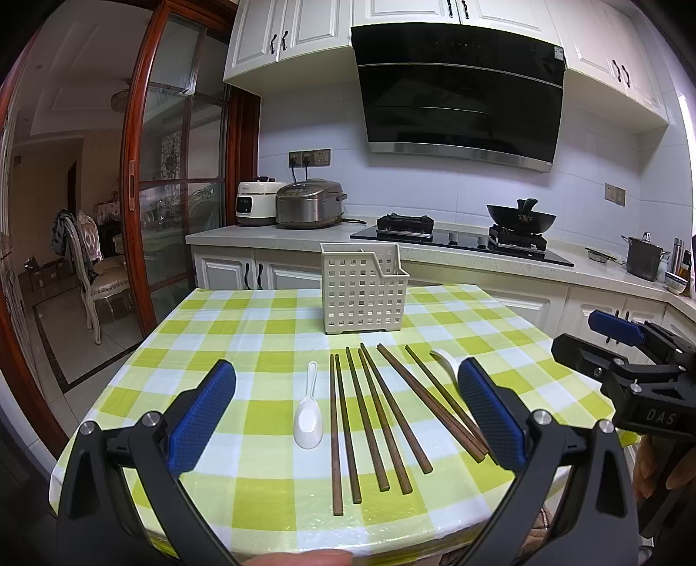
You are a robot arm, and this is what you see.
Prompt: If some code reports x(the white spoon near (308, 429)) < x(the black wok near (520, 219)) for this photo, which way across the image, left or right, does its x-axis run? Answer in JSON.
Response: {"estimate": "right"}

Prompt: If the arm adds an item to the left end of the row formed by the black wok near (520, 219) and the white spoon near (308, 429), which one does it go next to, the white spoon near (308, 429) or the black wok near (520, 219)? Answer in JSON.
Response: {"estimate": "the white spoon"}

